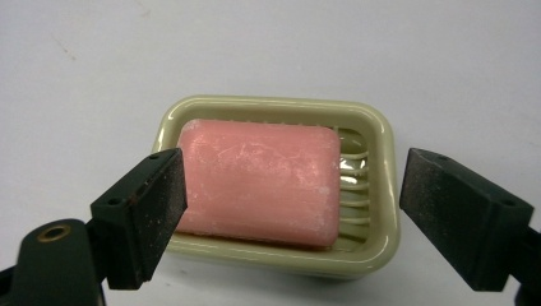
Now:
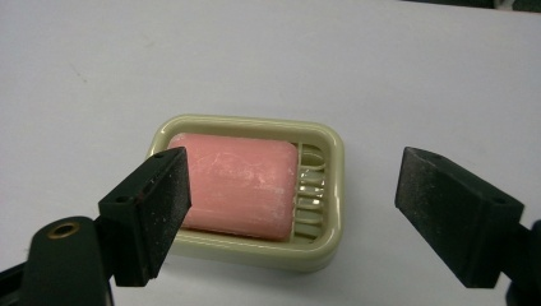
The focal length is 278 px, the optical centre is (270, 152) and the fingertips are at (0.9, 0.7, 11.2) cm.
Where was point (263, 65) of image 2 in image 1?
[280, 34]
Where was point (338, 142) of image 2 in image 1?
[386, 126]
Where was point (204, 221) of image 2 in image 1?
[232, 229]
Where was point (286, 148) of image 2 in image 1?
[327, 136]
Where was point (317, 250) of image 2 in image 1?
[368, 261]
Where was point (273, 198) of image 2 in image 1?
[317, 200]
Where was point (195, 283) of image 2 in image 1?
[219, 294]
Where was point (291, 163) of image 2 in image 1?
[335, 155]
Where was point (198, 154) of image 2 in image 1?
[218, 146]
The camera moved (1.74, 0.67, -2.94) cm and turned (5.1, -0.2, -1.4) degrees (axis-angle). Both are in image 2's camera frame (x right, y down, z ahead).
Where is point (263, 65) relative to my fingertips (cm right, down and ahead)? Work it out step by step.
In image 1: (280, 34)
Lens distortion: small
With the camera's turn undone = (280, 34) rotated by (-5.1, 0.2, 1.4) degrees = (283, 62)
Shift in x = 283 - 263 = 20 px
Pixels from centre = 283 - 270 = 13 px
Depth = (focal length * move right - pixels from centre * move ahead) / shift = (278 * 1.74 - 13 * (-2.94)) / 20 = (483.72 - (-38.22)) / 20 = 521.94 / 20 = 26.1 cm
Right of the camera = (x - centre x) * depth / focal length = (263 - 270) * 26.1 / 278 = -0.7 cm
Down from the camera = (y - centre y) * depth / focal length = (65 - 152) * 26.1 / 278 = -8.2 cm
Offset = (right, down, depth) - fingertips = (-0.7, -8.2, 26.1) - (0.9, 0.7, 11.2) = (-1.6, -8.9, 14.9) cm
Between the fingers? no
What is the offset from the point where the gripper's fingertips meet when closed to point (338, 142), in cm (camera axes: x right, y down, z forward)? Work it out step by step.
In image 1: (386, 126)
Lens distortion: small
With the camera's turn undone = (386, 126) rotated by (-5.1, 0.2, 1.4) degrees = (387, 154)
Shift in x = 387 - 338 = 49 px
Pixels from centre = 387 - 270 = 117 px
Depth = (focal length * move right - pixels from centre * move ahead) / shift = (278 * 1.74 - 117 * (-2.94)) / 49 = (483.72 - (-343.98)) / 49 = 827.7 / 49 = 16.9 cm
Right of the camera = (x - centre x) * depth / focal length = (338 - 270) * 16.9 / 278 = 4.1 cm
Down from the camera = (y - centre y) * depth / focal length = (142 - 152) * 16.9 / 278 = -0.6 cm
Offset = (right, down, depth) - fingertips = (4.1, -0.6, 16.9) - (0.9, 0.7, 11.2) = (3.2, -1.3, 5.7) cm
Between the fingers? no
